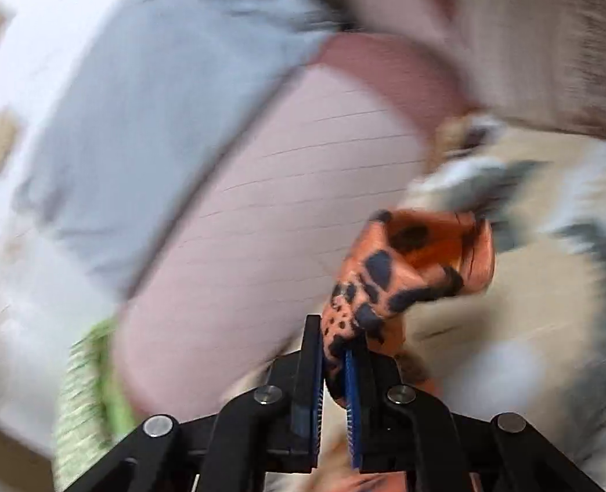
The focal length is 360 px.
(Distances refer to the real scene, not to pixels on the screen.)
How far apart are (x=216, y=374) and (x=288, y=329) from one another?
5.69 inches

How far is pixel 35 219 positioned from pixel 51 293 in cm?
26.8

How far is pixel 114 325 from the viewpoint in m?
0.669

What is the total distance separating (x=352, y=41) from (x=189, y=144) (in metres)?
0.299

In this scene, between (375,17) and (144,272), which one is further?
(144,272)

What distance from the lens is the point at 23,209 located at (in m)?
0.583

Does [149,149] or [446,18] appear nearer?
[446,18]

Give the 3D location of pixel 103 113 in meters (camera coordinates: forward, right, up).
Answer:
(0.519, -0.352, 0.224)

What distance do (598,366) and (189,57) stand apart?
622 mm

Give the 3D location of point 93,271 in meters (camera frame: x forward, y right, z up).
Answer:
(0.602, -0.405, -0.054)

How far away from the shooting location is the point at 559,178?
238mm

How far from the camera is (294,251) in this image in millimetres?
469

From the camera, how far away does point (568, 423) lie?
0.465 feet

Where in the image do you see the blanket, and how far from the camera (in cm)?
(584,314), 17.0 cm

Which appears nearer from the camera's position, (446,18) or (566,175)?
(566,175)

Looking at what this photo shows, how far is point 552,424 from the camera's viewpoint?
0.149 metres

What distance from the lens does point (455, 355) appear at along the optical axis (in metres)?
0.240

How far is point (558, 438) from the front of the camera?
0.141 m
